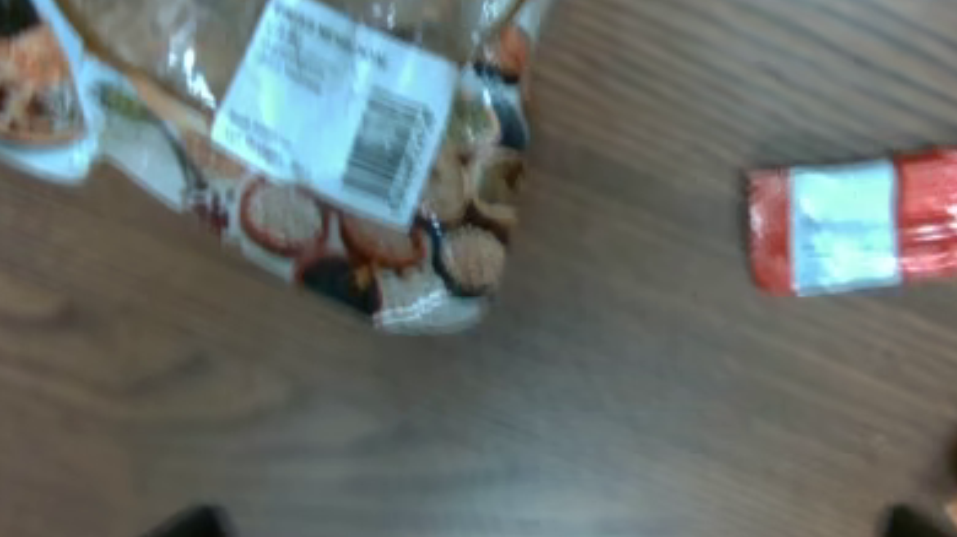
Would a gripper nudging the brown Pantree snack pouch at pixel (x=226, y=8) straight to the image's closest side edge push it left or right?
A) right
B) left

B

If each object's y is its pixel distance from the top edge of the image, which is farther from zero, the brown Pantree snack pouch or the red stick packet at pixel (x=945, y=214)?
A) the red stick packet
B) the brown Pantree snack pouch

A

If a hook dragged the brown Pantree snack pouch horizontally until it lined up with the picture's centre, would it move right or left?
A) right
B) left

A

